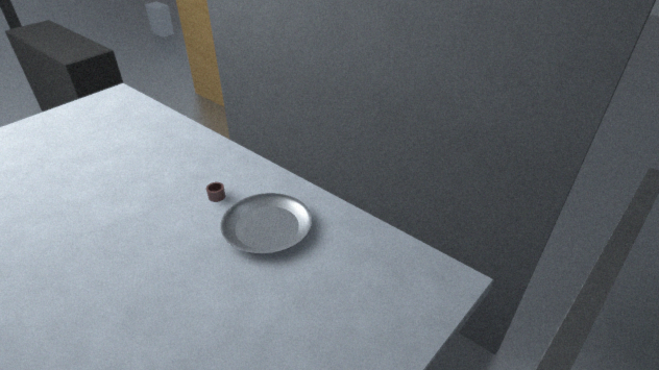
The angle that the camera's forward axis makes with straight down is 53°.
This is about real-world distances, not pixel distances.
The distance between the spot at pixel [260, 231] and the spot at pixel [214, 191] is 162 mm.
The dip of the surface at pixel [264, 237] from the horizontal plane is 0°.
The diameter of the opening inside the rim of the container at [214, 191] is 28 mm.
